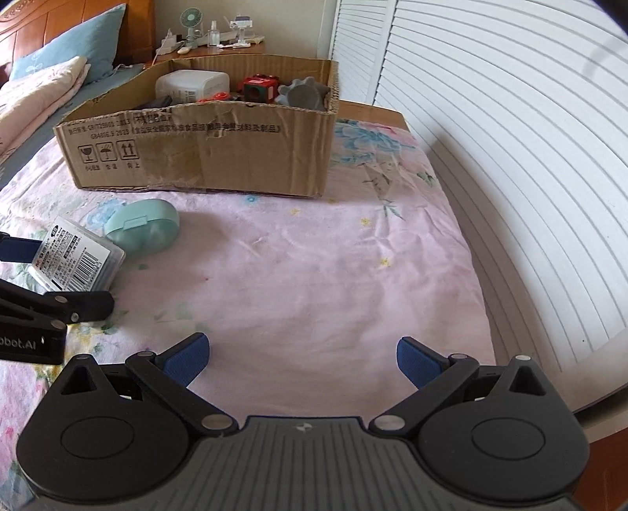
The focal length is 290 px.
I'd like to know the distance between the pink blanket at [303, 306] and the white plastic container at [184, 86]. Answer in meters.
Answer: approx. 0.315 m
